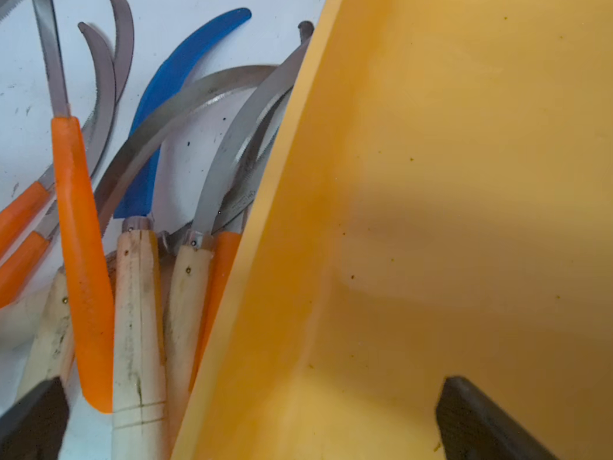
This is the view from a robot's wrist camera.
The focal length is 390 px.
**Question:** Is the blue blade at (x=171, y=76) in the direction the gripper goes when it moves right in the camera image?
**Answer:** no

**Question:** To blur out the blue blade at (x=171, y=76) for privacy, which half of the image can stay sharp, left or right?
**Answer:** right

